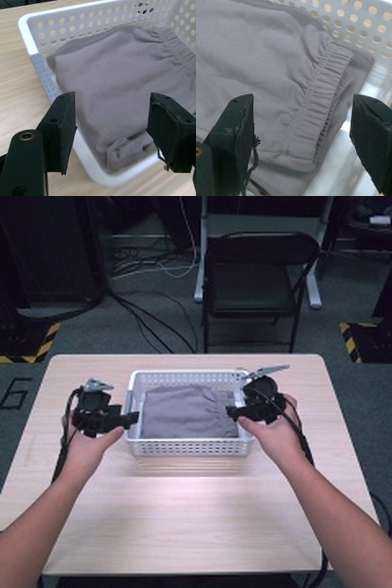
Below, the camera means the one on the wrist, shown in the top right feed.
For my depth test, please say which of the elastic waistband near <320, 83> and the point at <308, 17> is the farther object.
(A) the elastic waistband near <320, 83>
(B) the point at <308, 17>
(B)
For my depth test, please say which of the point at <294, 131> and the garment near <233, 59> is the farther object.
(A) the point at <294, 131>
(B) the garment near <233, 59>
(B)
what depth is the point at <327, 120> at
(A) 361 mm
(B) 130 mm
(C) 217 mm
(C)
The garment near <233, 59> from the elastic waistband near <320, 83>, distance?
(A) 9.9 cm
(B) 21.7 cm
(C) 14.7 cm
(A)
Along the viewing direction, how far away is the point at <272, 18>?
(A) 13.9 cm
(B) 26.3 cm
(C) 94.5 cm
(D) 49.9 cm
(B)
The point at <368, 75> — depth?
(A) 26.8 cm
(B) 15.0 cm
(A)
